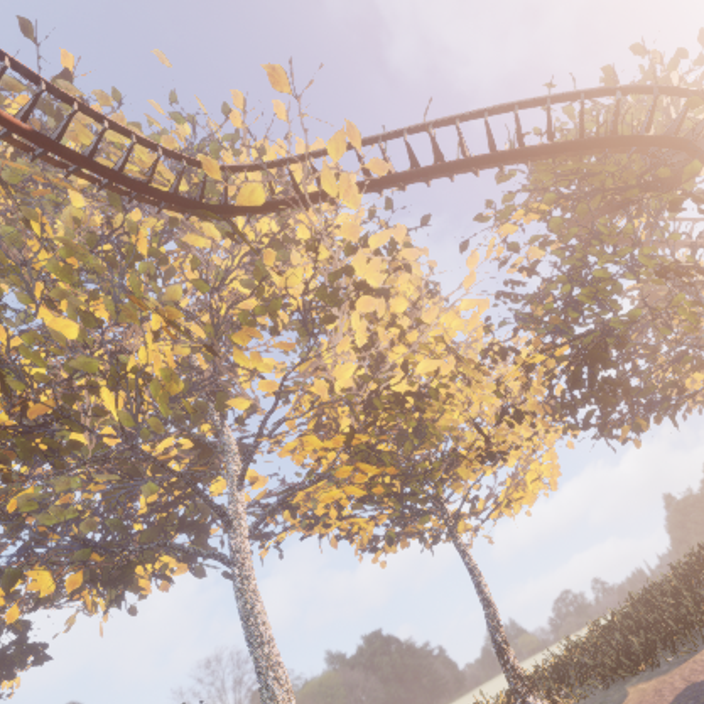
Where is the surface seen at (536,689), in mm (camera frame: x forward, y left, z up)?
(23990, -8586, -15653)

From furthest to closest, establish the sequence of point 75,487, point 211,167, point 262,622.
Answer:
point 75,487 → point 262,622 → point 211,167

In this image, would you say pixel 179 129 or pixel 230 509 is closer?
pixel 230 509

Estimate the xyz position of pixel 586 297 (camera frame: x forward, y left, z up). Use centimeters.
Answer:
(1612, -734, 169)

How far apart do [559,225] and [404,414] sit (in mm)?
9645

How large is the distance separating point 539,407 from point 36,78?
1967cm

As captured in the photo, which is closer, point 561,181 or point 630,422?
point 561,181

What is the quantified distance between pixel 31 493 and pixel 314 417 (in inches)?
556

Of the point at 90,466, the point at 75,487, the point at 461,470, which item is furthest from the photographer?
the point at 90,466

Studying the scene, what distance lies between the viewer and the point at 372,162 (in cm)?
1729

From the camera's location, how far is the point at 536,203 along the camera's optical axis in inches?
810

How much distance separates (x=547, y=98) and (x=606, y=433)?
13291 mm

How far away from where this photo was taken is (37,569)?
2271 centimetres

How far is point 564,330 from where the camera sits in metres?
18.4

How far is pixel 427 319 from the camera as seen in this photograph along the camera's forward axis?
21.5 meters

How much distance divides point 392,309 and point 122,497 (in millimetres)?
16179

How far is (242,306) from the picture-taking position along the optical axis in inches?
1116

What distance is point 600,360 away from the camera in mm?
17893

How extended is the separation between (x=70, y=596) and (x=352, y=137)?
88.9ft

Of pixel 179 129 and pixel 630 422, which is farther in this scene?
pixel 179 129

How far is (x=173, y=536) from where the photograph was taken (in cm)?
3034

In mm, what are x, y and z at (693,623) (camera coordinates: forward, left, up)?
(19462, -13261, -10551)

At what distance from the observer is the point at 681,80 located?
1872cm
